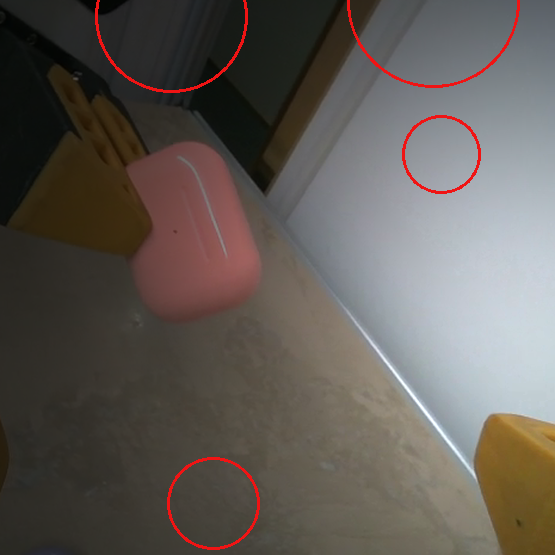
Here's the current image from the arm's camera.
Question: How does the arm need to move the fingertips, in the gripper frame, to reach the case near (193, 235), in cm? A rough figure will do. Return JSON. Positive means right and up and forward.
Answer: {"right_cm": -2, "up_cm": 1, "forward_cm": 7}

